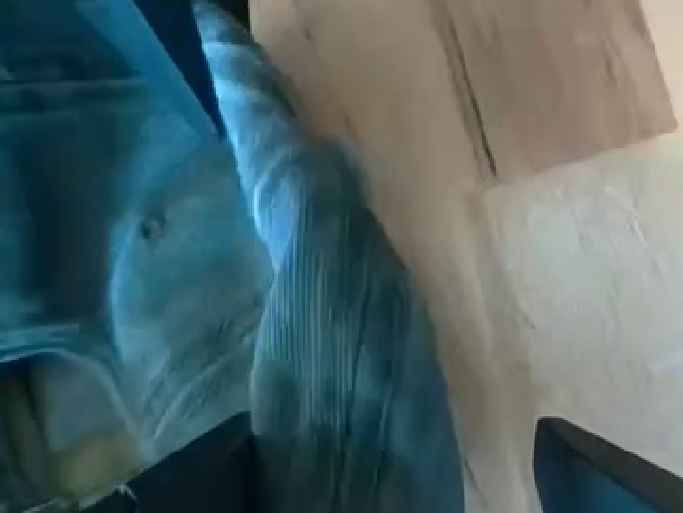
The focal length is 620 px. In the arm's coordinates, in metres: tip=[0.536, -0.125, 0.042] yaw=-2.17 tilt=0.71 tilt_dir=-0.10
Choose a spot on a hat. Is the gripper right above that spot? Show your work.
Hat: at (349, 432)
Where the gripper would land: (413, 449)
Gap right in the picture: about -0.006 m
Gap up in the picture: about 0.001 m
Picture right, in the arm's axes = (cos(yaw), sin(yaw)) = (cos(-2.17), sin(-2.17)) = (-0.564, -0.826)
Picture up, in the arm's axes = (-sin(yaw), cos(yaw)) = (0.826, -0.564)
Move = gap right * picture right + gap up * picture up = -0.006 * (-0.564, -0.826) + 0.001 * (0.826, -0.564) = (0.004, 0.004) m
Target = tip + move = (0.536, -0.125) + (0.004, 0.004) = (0.540, -0.121) m
Distance to move = sqrt(0.004^2 + 0.004^2) = 0.006 m
Lined up (within 0.02 m)? 0.006 < 0.02, so yes
